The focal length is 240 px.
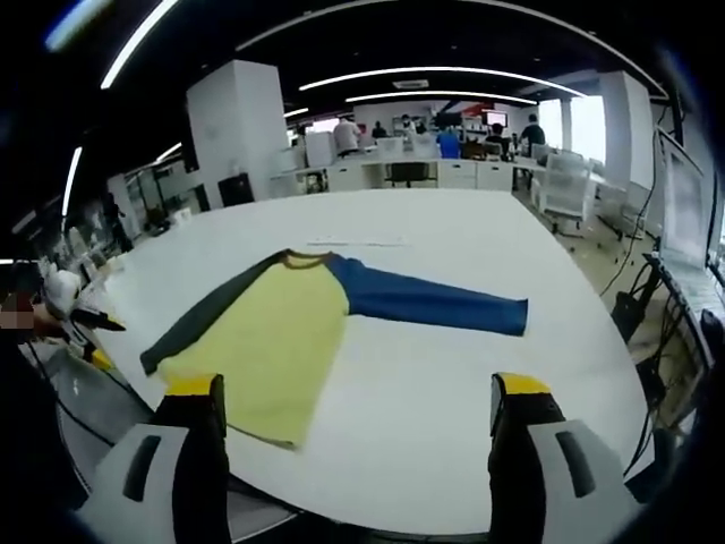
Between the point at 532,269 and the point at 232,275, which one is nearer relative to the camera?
the point at 532,269

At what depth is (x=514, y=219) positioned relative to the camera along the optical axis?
65.4cm

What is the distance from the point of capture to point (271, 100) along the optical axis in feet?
8.571

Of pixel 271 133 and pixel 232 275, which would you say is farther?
pixel 271 133

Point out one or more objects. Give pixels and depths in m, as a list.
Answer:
- blue sleeve [431, 303]: 0.385 m
- shirt [284, 339]: 0.362 m
- big white table [453, 385]: 0.255 m

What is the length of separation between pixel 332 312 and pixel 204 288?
0.391 meters

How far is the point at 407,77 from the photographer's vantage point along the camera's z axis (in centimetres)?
437.3

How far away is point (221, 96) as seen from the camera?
2077mm

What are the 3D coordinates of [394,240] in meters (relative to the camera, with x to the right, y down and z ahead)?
(0.096, -0.085, 0.618)

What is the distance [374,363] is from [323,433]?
118mm

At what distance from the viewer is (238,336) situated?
378mm

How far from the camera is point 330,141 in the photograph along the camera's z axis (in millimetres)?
2330

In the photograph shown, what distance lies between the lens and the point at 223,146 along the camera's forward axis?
246.9 centimetres

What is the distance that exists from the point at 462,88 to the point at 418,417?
7.648m

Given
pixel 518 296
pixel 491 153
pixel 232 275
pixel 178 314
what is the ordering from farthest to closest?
pixel 491 153
pixel 232 275
pixel 178 314
pixel 518 296

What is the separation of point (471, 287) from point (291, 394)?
0.353 metres

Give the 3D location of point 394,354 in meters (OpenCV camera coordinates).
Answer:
(0.051, 0.112, 0.317)

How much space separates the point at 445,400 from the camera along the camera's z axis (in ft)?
0.789
